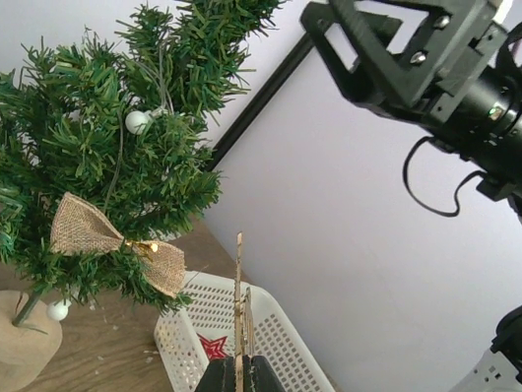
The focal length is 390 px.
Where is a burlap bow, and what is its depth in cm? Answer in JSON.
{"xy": [81, 228], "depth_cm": 26.3}
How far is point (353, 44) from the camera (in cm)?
22.4
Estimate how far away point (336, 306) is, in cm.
94.1
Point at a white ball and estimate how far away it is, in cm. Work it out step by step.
Position in the image: (136, 122)
Edge pixels: (129, 131), (143, 112)
Apparent size = sqrt((143 - 129)^2 + (131 - 112)^2) = 24 px
True size: about 1.5 cm
Depth = focal length * true size / apparent size = 390 * 1.5 / 24 = 24.4 cm
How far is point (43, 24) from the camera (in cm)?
54.4
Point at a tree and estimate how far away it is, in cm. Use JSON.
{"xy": [57, 140], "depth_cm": 24.2}
